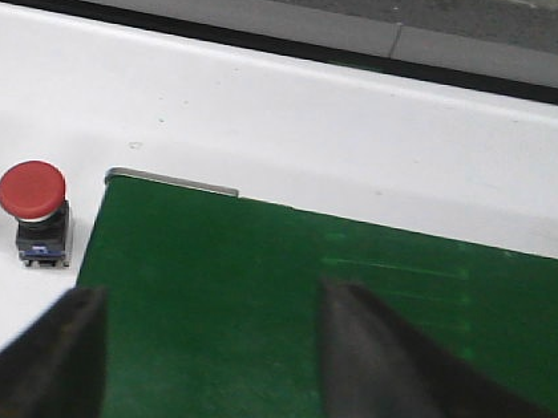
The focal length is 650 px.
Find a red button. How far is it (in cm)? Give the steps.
Position in the image: (31, 189)
Endpoints: (9, 212), (55, 167)
Apparent size = √((55 − 9)² + (212 − 167)²) = 64 px
Actual size ≈ 3.7 cm
Depth = focal length × actual size ÷ apparent size = 650 × 3.7 ÷ 64 = 37.6 cm
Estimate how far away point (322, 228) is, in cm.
37.4
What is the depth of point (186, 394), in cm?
32.2
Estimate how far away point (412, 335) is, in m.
0.097
